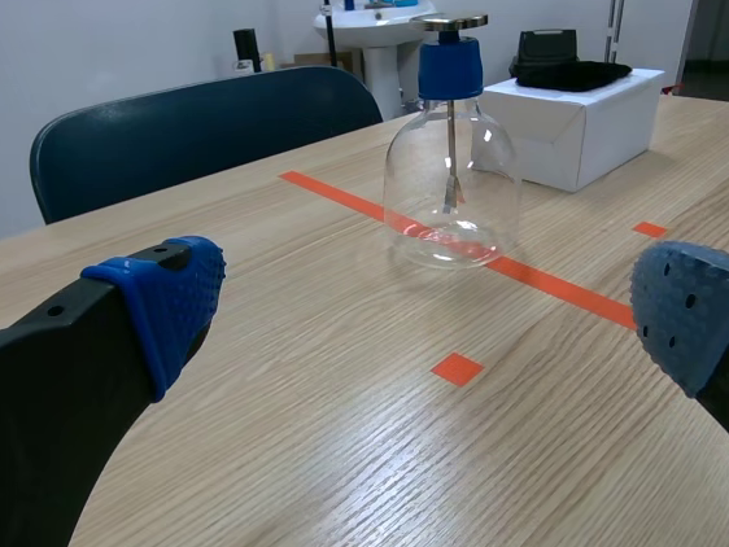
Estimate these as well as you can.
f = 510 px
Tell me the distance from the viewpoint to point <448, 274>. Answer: Around 34.0 centimeters.
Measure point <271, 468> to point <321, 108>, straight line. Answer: Around 53.3 centimeters.
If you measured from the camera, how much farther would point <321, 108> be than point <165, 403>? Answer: Around 40.5 centimeters.
